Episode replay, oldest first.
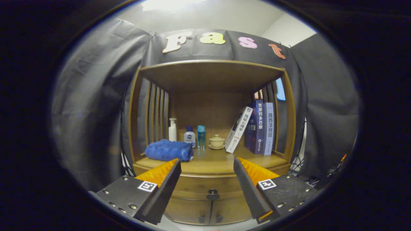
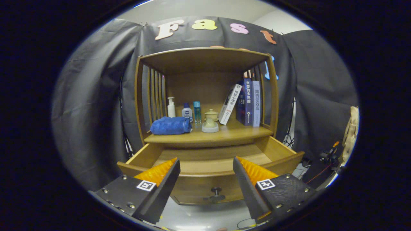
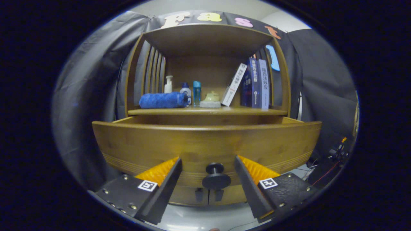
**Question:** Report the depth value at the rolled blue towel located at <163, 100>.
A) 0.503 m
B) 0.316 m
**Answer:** B

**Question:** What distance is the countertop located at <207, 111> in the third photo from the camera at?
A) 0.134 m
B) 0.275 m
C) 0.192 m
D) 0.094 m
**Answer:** B

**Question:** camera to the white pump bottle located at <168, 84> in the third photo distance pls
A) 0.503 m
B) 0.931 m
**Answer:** A

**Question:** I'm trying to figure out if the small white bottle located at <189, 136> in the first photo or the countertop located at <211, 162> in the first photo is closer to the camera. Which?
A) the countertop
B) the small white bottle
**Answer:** A

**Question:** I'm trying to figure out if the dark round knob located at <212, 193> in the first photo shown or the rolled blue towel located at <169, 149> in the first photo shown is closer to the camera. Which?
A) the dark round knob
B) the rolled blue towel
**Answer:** A

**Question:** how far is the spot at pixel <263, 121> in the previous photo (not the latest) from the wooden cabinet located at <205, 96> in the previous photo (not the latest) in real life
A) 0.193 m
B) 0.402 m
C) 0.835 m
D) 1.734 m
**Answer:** B

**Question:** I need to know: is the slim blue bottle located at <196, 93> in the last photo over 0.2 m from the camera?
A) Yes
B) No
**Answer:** A

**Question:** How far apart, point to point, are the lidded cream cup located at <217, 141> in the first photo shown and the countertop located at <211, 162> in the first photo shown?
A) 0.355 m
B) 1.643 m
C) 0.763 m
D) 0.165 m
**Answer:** D

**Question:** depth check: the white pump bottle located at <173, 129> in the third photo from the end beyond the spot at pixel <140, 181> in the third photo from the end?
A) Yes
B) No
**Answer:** A

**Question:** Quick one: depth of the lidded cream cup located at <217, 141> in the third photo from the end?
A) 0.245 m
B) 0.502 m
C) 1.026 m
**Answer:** B

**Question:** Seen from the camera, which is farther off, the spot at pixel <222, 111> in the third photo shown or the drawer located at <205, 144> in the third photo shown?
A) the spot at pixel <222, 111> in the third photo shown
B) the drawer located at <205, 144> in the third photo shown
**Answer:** A

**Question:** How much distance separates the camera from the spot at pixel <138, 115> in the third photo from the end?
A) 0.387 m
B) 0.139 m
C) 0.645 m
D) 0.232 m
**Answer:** C

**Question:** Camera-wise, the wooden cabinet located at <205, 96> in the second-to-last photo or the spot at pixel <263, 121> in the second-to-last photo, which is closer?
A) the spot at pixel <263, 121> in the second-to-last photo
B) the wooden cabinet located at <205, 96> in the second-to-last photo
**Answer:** A

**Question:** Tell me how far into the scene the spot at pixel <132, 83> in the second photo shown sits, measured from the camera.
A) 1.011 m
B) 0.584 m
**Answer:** B

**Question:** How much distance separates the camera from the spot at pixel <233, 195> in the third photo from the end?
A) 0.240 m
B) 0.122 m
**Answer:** A

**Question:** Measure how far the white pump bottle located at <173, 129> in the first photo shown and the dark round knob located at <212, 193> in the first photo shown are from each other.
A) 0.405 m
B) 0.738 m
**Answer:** A

